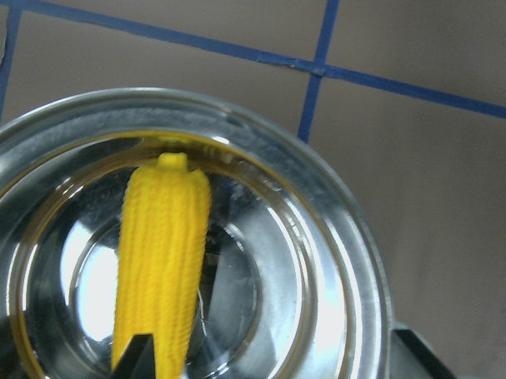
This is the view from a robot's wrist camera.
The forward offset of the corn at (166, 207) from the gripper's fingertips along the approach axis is 6.8cm.
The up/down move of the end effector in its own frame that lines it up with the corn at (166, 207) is 4.7cm up.
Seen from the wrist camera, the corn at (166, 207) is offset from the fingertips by 5.6cm left.
